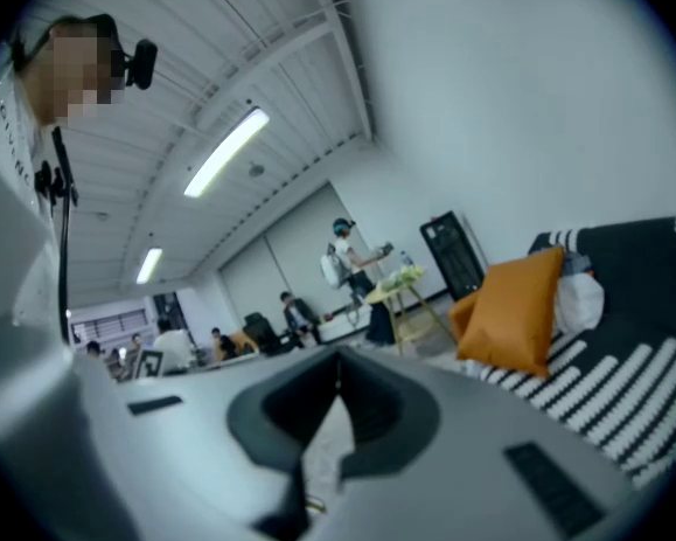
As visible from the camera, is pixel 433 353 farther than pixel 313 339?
No

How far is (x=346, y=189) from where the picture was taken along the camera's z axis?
2.514 meters

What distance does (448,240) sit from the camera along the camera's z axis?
149.0 cm

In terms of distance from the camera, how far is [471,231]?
4.573 ft

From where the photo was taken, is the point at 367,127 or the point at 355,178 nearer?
the point at 367,127

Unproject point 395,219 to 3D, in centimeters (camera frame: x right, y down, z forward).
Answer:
(80.7, -72.0, 234.5)

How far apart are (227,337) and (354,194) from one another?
144.73 inches

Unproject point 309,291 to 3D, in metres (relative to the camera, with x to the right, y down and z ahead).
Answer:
(-0.492, 0.372, 3.076)

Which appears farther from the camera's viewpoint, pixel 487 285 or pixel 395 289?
pixel 395 289

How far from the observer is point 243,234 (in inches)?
123.94

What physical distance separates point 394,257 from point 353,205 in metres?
0.983

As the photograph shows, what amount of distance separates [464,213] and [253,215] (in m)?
3.242

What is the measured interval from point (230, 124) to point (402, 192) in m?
2.245

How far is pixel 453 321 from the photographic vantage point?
78.5cm

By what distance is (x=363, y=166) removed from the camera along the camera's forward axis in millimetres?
2396

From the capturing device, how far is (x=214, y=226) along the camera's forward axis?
106.66 inches

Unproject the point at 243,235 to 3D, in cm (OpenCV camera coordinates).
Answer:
(-184.6, -66.7, 315.2)

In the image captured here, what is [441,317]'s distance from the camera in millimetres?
1764

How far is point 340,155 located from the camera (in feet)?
8.088

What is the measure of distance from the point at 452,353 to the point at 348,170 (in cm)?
265.9

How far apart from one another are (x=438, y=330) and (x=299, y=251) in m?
2.420

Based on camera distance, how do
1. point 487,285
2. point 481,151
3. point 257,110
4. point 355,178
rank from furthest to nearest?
1. point 355,178
2. point 257,110
3. point 481,151
4. point 487,285

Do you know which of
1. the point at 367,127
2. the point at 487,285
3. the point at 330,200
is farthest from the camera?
the point at 330,200
